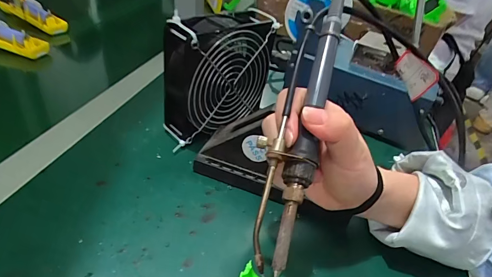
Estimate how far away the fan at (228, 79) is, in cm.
35.7
